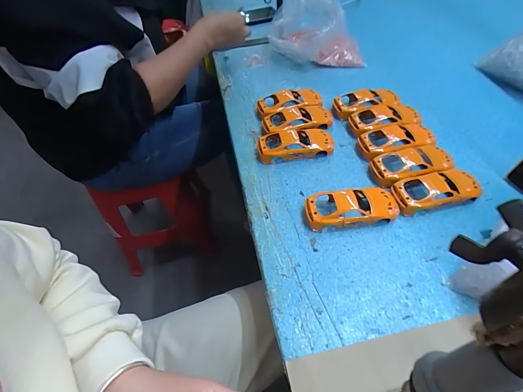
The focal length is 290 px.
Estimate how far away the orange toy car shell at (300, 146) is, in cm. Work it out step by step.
Edges: (257, 150), (332, 138)
Real size ≈ 13.0 cm
Apparent size = sqrt((332 - 257)^2 + (150 - 138)^2) = 76 px
Depth = focal length * real size / apparent size = 290 * 13.0 / 76 = 49.6 cm
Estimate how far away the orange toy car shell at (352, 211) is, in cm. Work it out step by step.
Edges: (304, 214), (396, 201)
Real size ≈ 13.2 cm
Apparent size = sqrt((396 - 304)^2 + (214 - 201)^2) = 93 px
Depth = focal length * real size / apparent size = 290 * 13.2 / 93 = 41.2 cm
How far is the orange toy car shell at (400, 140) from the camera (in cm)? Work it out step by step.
Edges: (358, 150), (430, 131)
Real size ≈ 12.6 cm
Apparent size = sqrt((430 - 358)^2 + (150 - 131)^2) = 74 px
Depth = focal length * real size / apparent size = 290 * 12.6 / 74 = 49.4 cm
